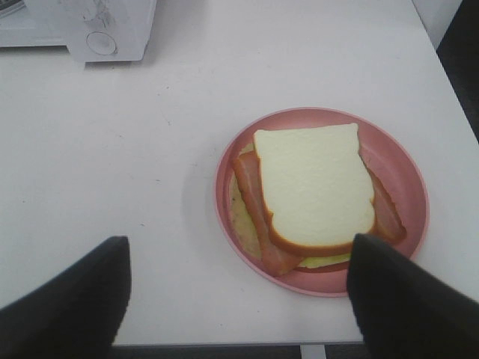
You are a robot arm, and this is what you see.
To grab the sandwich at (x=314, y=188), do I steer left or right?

right

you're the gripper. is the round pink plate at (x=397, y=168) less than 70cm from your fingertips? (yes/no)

yes

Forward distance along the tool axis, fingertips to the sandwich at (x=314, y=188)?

~21.2cm

